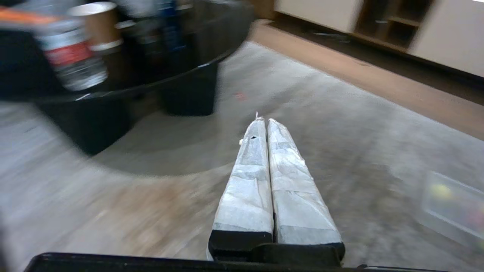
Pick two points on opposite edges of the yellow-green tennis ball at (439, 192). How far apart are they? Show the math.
Real size: about 6.4 cm
Opposite edges: (431, 192), (451, 192)
Apparent size = 451 - 431 = 20 px
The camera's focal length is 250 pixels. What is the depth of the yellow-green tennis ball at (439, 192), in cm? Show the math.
Distance = focal length * real size / apparent size = 250 * 6.4 / 20 = 80.0 cm
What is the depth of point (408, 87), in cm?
131.5
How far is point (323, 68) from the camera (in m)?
1.436
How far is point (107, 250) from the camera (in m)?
0.712
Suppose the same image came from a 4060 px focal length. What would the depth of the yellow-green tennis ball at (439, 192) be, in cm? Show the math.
Distance = focal length * real size / apparent size = 4060 * 6.4 / 20 = 1299.2 cm
